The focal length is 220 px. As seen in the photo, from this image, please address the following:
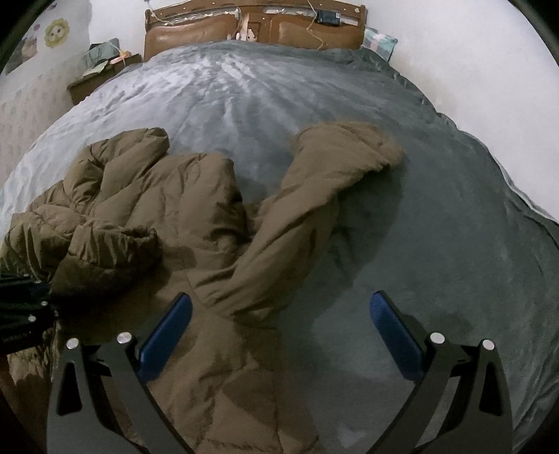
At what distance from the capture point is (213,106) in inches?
17.43

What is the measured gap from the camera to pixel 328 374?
0.517 ft

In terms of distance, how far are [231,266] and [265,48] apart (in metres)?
1.364

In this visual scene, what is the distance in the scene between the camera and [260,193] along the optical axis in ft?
0.931

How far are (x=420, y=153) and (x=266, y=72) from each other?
623mm

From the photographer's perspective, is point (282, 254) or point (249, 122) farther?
point (249, 122)

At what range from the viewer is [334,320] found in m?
0.190

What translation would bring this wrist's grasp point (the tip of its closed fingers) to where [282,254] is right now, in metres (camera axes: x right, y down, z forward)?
(0.001, -0.021, 0.018)

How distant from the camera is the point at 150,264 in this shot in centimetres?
16.5

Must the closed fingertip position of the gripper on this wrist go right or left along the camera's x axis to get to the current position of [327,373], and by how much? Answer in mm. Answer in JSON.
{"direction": "right", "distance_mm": 41}

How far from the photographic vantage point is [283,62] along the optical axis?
768mm

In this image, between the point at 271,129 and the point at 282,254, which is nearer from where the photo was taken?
the point at 282,254

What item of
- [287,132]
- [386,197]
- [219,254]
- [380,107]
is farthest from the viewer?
[380,107]

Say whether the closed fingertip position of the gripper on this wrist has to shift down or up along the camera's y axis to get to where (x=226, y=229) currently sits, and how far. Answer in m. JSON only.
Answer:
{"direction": "up", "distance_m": 0.039}

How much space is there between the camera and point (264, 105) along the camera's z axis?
45.2 cm

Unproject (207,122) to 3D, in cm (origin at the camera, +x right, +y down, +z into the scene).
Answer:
(-15.4, -23.2, 39.4)

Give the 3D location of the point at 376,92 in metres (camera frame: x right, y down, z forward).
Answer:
(0.357, -0.514, 0.614)

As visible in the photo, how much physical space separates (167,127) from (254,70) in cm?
52.0

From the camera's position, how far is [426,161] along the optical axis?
0.369 meters

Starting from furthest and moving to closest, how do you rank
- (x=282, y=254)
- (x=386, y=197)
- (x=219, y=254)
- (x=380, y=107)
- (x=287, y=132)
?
(x=380, y=107), (x=287, y=132), (x=386, y=197), (x=219, y=254), (x=282, y=254)

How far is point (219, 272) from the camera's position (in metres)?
0.165

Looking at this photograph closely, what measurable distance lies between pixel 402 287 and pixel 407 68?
125.0cm

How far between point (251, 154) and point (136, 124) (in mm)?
337

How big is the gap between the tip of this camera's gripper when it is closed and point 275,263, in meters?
0.023

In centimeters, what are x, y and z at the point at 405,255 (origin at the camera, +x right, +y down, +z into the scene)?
(15.5, 2.9, 23.5)

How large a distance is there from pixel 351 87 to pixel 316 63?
15.51 inches

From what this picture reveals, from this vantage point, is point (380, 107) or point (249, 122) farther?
point (380, 107)
